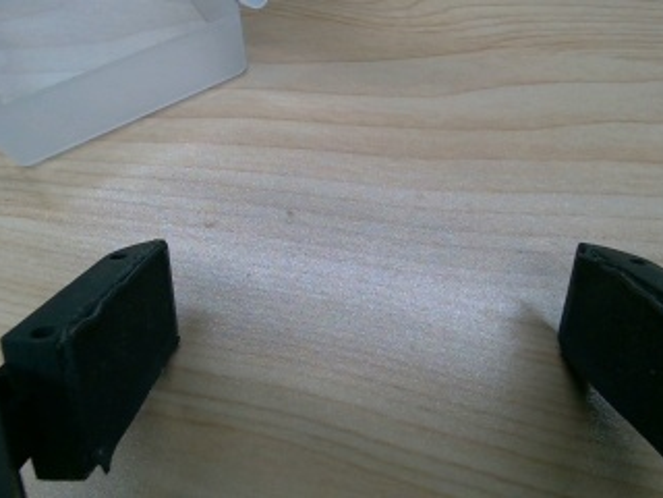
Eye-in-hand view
[INFO] farther item, the spot at (305, 160) vs the spot at (603, 353): the spot at (305, 160)
[INFO] farther item, the spot at (117, 140) vs the spot at (624, 370): the spot at (117, 140)
[INFO] farther item, the spot at (423, 351) vs the spot at (649, 303): the spot at (423, 351)
[INFO] the spot at (293, 61) camera range: 0.137m
